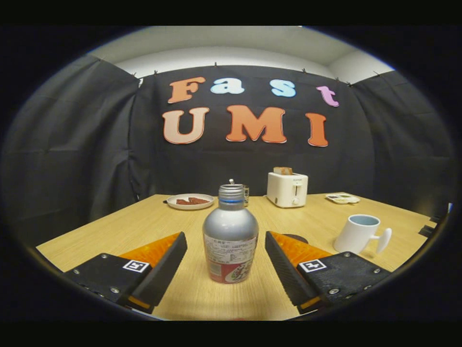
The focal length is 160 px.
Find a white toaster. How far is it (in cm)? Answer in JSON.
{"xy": [287, 189], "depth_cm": 54.5}
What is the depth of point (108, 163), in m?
0.774
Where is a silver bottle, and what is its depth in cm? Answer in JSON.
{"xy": [230, 234], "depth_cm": 16.0}
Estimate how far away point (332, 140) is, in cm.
75.1
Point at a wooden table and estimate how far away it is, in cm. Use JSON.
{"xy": [112, 231], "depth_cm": 32.3}
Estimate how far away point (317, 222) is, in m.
0.405
